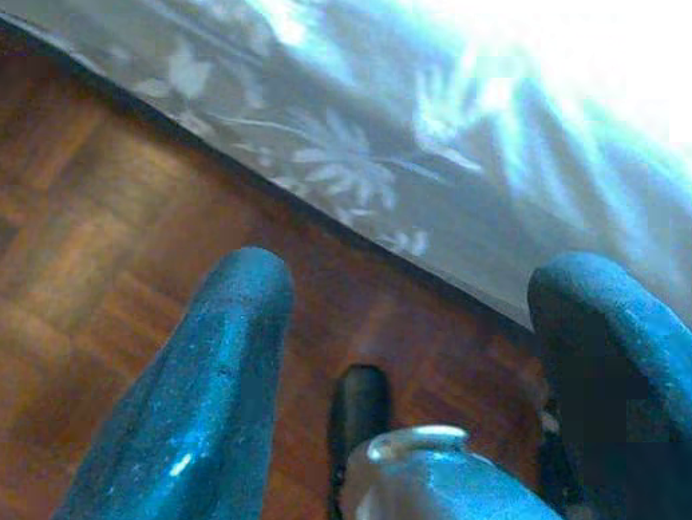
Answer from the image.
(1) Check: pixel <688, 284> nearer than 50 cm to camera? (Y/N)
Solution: Y.
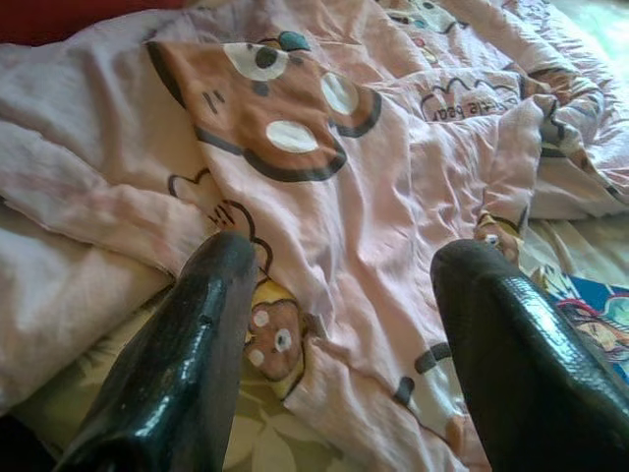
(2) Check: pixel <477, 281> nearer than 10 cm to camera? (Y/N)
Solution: Y.
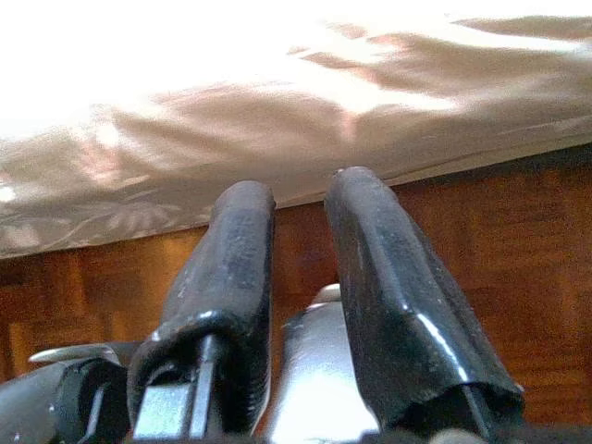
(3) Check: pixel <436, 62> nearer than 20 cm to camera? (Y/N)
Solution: N.
